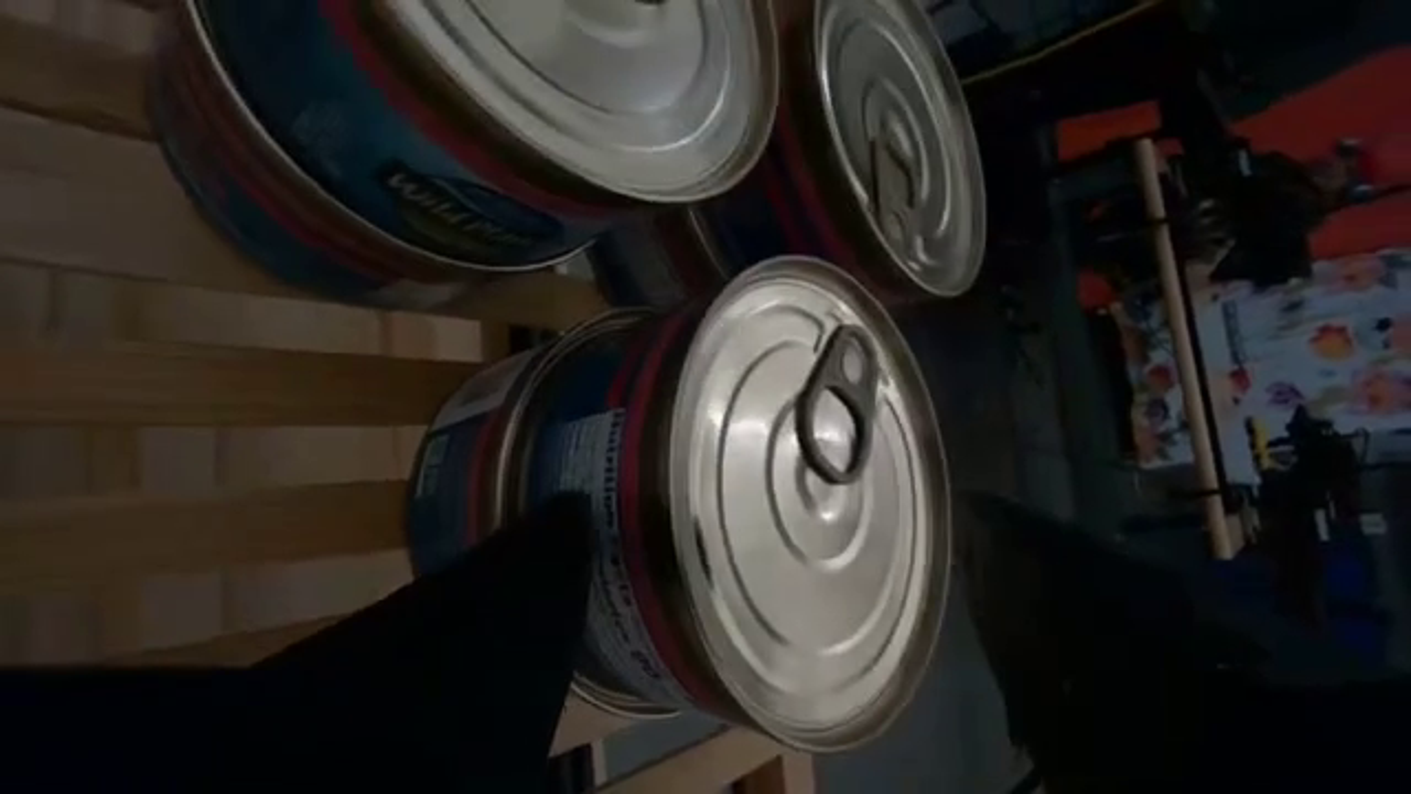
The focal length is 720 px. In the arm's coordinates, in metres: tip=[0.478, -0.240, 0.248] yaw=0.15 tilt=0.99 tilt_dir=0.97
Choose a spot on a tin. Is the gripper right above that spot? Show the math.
Tin: pixel (492, 122)
Spot straight below the gripper: (775, 524)
Gap right in the picture ≈ -0.052 m
Gap up in the picture ≈ 0.043 m
Picture right, in the arm's axes = (cos(yaw), sin(yaw)) = (cos(0.15), sin(0.15)) = (0.989, 0.149)
Picture up, in the arm's axes = (-sin(yaw), cos(yaw)) = (-0.149, 0.989)
Move = gap right × picture right + gap up × picture up = -0.052 × (0.989, 0.149) + 0.043 × (-0.149, 0.989) = (-0.058, 0.035) m
Target = tip + move = (0.478, -0.240) + (-0.058, 0.035) = (0.420, -0.205) m
Distance to move = √((-0.058)² + 0.035²) = 0.068 m
Lined up (within 0.02 m)? 0.068 ≥ 0.02, so no
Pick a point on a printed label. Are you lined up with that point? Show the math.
Printed label: pixel (585, 444)
Spot straight below the gripper: (775, 524)
Gap right in the picture ≈ -0.020 m
Gap up in the picture ≈ 0.012 m
Picture right, in the arm's axes = (cos(yaw), sin(yaw)) = (cos(0.15), sin(0.15)) = (0.989, 0.149)
Picture up, in the arm's axes = (-sin(yaw), cos(yaw)) = (-0.149, 0.989)
Move = gap right × picture right + gap up × picture up = -0.020 × (0.989, 0.149) + 0.012 × (-0.149, 0.989) = (-0.022, 0.009) m
Target = tip + move = (0.478, -0.240) + (-0.022, 0.009) = (0.456, -0.231) m
Distance to move = √((-0.022)² + 0.009²) = 0.024 m
Lined up (within 0.02 m)? 0.024 ≥ 0.02, so no
